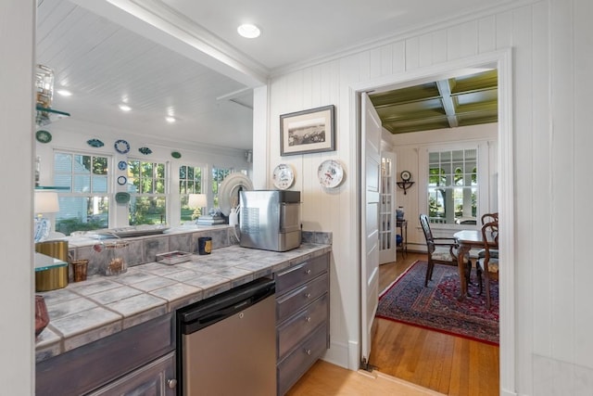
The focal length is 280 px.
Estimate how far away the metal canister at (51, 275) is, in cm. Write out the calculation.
Edges: (51, 240), (51, 290)
True span ~ 21.4 cm
Span in the image = 290 - 240 = 50 px
Depth = focal length * true span / span in the image = 280 * 21.4 / 50 = 119.8 cm
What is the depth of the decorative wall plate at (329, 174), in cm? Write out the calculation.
Edges: (331, 159), (331, 189)
True span ~ 23.1 cm
Span in the image = 189 - 159 = 30 px
Depth = focal length * true span / span in the image = 280 * 23.1 / 30 = 215.6 cm
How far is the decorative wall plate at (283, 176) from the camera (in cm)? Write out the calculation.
Edges: (283, 163), (283, 190)
True span ~ 22.6 cm
Span in the image = 190 - 163 = 27 px
Depth = focal length * true span / span in the image = 280 * 22.6 / 27 = 234.4 cm
